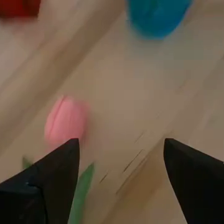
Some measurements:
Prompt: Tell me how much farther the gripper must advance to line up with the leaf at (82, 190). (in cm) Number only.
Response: 5.0

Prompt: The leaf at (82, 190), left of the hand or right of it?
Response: left

